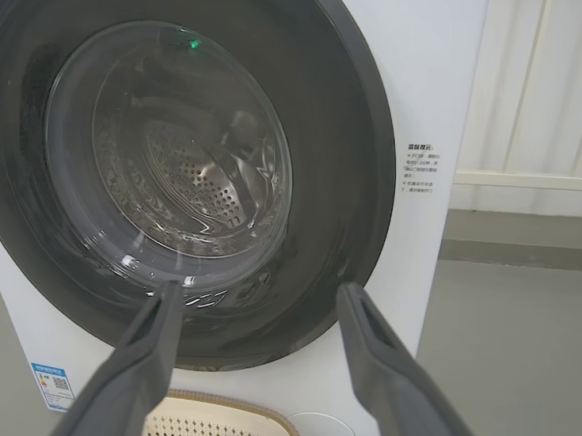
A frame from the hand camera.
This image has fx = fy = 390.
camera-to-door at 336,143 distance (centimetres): 34.1
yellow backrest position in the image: not in view
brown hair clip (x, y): can't see any brown hair clip
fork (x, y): not in view
